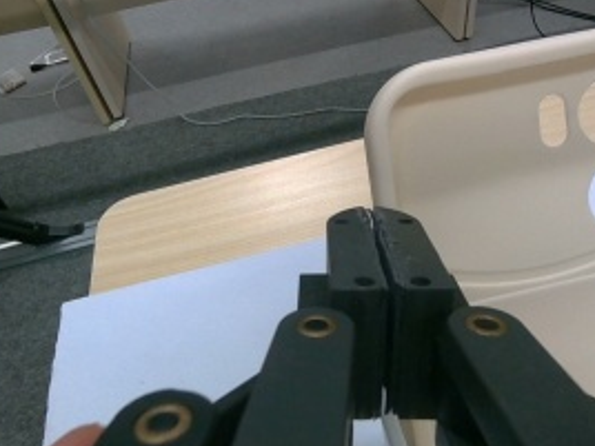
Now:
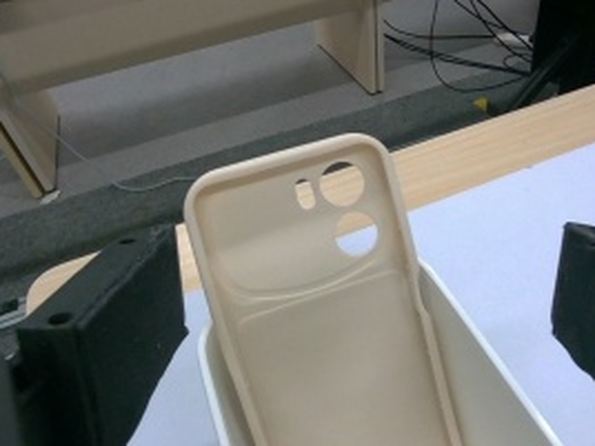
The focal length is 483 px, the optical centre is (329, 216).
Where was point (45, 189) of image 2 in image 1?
[114, 116]
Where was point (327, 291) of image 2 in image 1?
[562, 281]
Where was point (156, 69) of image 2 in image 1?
[229, 0]
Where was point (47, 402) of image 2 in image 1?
on the gripper
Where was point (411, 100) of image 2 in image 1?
hidden
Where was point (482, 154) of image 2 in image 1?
out of view
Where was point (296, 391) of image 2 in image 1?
hidden
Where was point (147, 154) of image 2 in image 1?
[215, 88]
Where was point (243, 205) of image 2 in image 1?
[457, 129]
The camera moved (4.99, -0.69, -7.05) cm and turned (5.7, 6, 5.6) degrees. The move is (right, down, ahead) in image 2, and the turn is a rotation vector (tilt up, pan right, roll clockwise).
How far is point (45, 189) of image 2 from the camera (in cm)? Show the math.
In image 1: (114, 116)
Lens distortion: small
With the camera's turn undone = (114, 116) rotated by (-5.7, -6, -5.6) degrees = (47, 186)
Shift in y = 186 − 189 = -3 px, too small to triangulate
Depth by eye ≈ 155.5 cm
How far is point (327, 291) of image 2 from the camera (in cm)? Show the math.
In image 1: (562, 281)
Lens distortion: small
With the camera's turn undone = (562, 281) rotated by (-5.7, -6, -5.6) degrees = (513, 307)
Shift in x = 513 − 327 = 186 px
Pixels from centre = 513 − 329 = 184 px
Depth = (focal length × move right − pixels from centre × move ahead) / shift = (483 × 4.99 − 184 × (-7.05)) / 186 = (2410.17 − (-1297.2)) / 186 = 3707.37 / 186 = 19.9 cm
